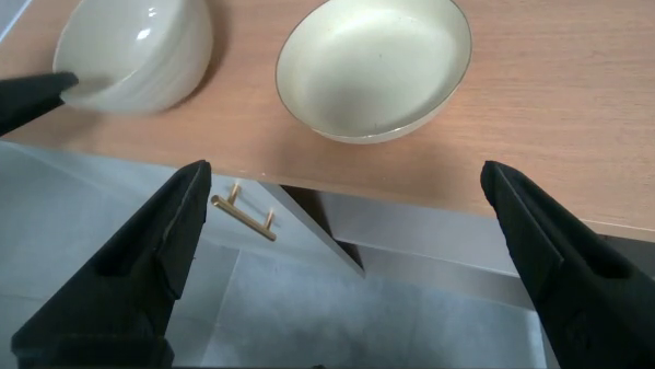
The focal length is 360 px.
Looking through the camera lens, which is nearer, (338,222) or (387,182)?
(387,182)

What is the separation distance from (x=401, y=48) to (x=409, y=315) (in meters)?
0.786

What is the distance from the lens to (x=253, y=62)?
0.369 meters

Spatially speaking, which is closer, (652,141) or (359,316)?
(652,141)

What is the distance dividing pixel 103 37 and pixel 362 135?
0.272 metres

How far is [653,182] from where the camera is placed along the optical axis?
21.4cm

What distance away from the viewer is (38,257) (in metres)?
0.564

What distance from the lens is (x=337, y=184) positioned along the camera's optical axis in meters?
0.271

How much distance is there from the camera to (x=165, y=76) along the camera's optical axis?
293 mm

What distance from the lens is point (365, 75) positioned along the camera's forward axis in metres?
0.307

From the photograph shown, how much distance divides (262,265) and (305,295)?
167 mm

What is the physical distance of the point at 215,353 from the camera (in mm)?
1067

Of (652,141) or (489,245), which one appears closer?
(652,141)

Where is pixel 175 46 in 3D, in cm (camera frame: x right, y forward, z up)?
(-12.3, 28.5, 11.2)

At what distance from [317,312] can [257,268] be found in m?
0.233

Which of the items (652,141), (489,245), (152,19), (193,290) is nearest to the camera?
(652,141)

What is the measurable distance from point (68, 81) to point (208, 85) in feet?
0.398

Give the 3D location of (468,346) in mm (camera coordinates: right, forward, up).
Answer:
(336, 854, -386)

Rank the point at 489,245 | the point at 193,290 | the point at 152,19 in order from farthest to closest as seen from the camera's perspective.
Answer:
the point at 193,290
the point at 489,245
the point at 152,19

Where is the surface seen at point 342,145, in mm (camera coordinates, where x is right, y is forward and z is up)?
(12, 287, 32)

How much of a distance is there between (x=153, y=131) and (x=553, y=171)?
35.0 centimetres

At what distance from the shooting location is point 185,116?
0.356 metres

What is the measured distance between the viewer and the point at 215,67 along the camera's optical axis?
381mm
